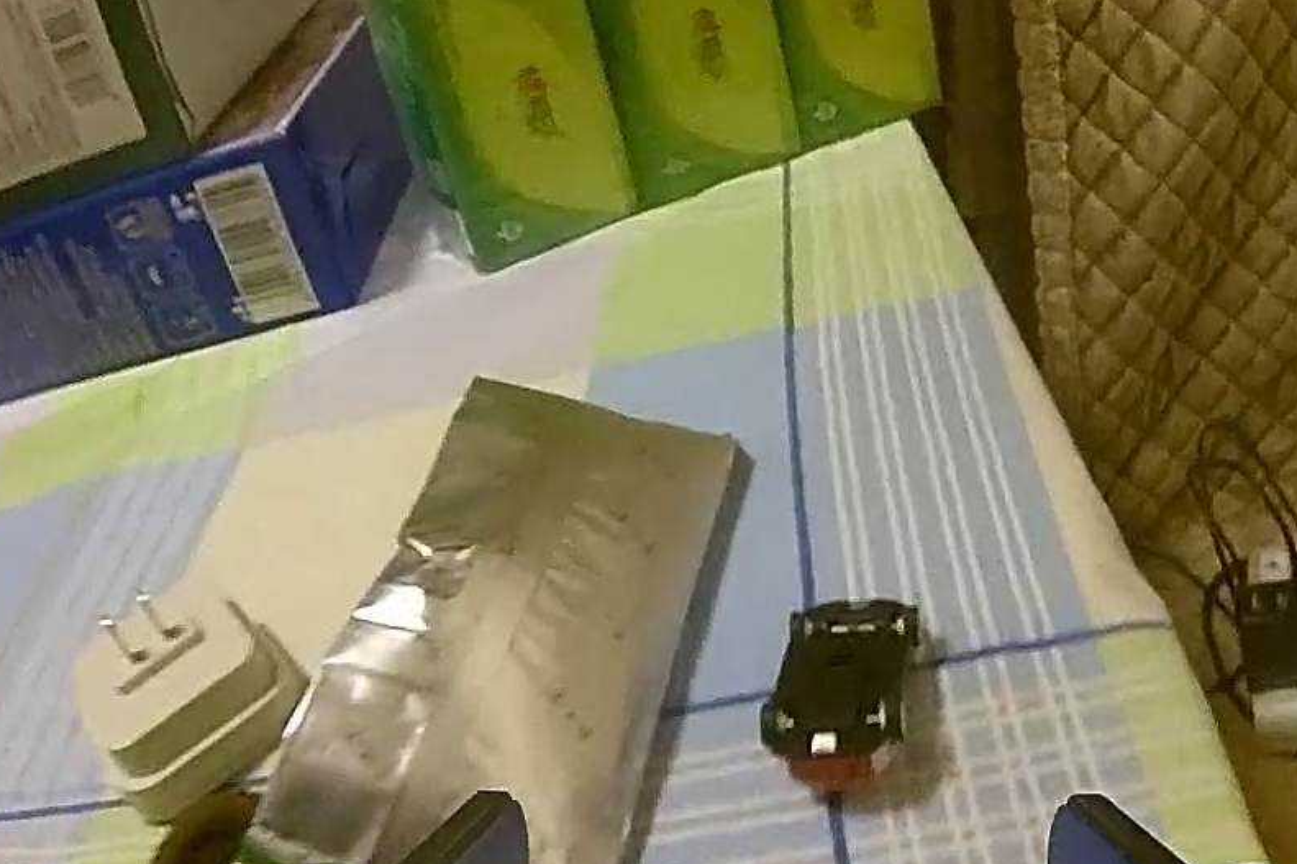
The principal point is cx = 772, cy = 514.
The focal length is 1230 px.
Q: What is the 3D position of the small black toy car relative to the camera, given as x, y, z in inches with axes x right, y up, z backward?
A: (0.4, -1.7, -10.7)
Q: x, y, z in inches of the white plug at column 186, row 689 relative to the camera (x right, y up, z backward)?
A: (-6.6, -1.8, -12.1)
